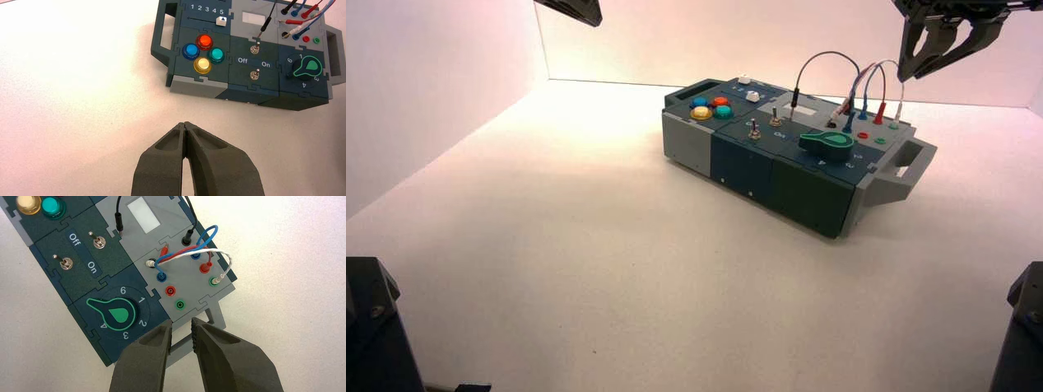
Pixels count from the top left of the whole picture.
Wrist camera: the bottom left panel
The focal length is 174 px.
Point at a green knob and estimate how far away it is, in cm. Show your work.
Pixel: (116, 312)
Edges: (111, 300), (112, 329)
Size in the image = sqrt((112 - 111)^2 + (329 - 300)^2) = 29 px
Physical size ≈ 3.7 cm
Distance from the camera = focal length * physical size / size in the image = 174 * 3.7 / 29 = 22.2 cm
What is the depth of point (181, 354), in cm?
23.7
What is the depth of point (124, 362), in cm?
7.2
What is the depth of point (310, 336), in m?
0.327
